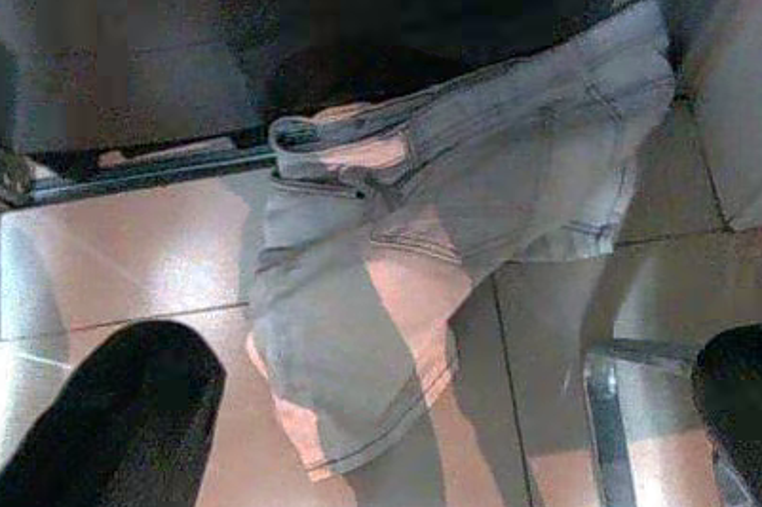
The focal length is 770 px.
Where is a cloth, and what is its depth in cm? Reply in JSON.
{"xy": [403, 196], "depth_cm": 64.4}
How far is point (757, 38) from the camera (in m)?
0.537
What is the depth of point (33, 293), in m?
0.710
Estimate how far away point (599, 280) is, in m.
0.661
